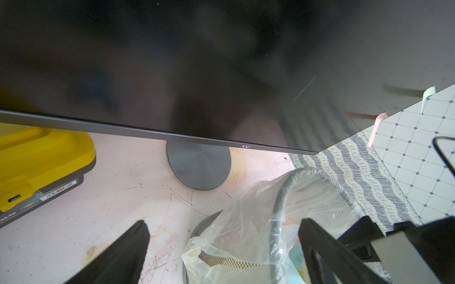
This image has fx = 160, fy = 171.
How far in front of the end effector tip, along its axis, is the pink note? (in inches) About 10.5 inches along the axis.
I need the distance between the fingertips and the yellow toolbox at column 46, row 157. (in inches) The yellow toolbox is 7.4 inches away.
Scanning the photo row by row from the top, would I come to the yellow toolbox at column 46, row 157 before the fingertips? Yes.
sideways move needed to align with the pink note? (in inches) About 13.5 inches right.
